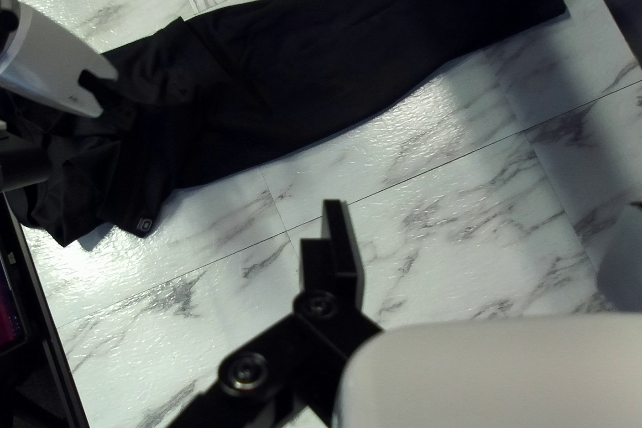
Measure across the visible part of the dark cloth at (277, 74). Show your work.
Real size ≈ 19.7 cm
Edge pixels: (249, 3), (305, 146)
Size in pixels = √((305 - 249)² + (146 - 3)²) = 154 px
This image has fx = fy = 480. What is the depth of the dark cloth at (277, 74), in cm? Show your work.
Distance from the camera = focal length × real size / size in pixels = 480 × 19.7 / 154 = 61.4 cm
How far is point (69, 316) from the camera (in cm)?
58.8
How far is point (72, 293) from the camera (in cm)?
59.1
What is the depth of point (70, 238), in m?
0.571
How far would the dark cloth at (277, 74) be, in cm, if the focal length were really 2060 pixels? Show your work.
Distance from the camera = focal length × real size / size in pixels = 2060 × 19.7 / 154 = 263.5 cm
